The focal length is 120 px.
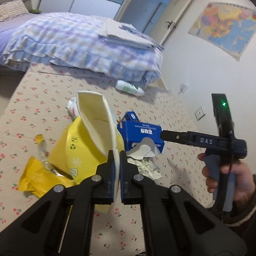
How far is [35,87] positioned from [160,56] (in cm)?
46.7

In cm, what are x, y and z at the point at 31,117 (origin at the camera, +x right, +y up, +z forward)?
(-22.3, 2.4, 21.6)

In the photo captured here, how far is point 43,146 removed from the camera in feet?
0.65

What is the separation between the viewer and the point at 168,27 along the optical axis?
1.52 metres

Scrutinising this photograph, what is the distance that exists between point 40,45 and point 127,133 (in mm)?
448

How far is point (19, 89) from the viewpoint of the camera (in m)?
0.23

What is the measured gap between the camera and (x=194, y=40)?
1050mm

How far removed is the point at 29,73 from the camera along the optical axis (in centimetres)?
27.3

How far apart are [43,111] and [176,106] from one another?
0.60m

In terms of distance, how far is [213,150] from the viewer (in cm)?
15.6

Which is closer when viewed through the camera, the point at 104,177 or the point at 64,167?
the point at 104,177

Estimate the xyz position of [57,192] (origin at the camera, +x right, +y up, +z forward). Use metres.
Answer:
(-0.042, -0.041, 0.058)

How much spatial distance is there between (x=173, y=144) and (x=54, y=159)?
1.210ft

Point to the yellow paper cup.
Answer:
(96, 134)

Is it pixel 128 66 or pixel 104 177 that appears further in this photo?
pixel 128 66

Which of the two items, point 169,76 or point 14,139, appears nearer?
point 14,139

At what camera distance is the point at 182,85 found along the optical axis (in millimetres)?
1130

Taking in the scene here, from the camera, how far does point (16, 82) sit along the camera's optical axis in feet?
1.76
